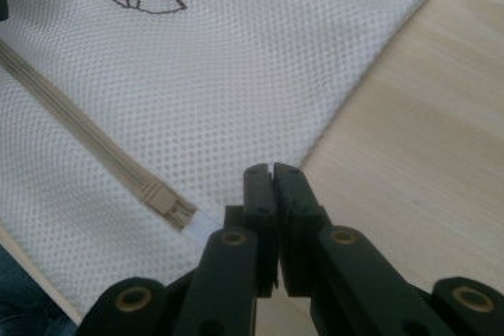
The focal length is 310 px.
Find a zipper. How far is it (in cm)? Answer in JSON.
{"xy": [147, 188], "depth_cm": 15.9}
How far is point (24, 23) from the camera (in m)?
0.206
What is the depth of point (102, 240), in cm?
15.4
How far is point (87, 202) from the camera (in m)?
0.161
